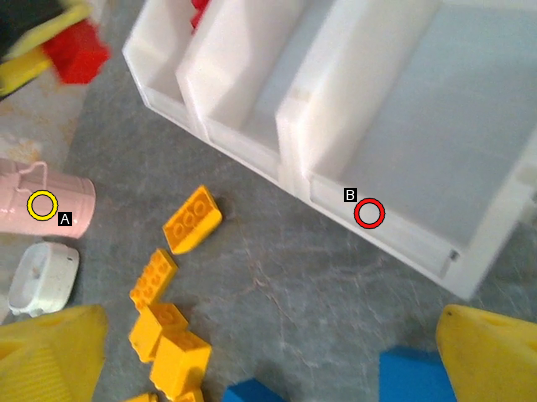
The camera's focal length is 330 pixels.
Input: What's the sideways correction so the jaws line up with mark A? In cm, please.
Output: Left by 28.6 centimetres.
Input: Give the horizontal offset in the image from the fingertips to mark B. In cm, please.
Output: Right by 5.6 centimetres.
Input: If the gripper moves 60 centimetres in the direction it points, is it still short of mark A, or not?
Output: No.
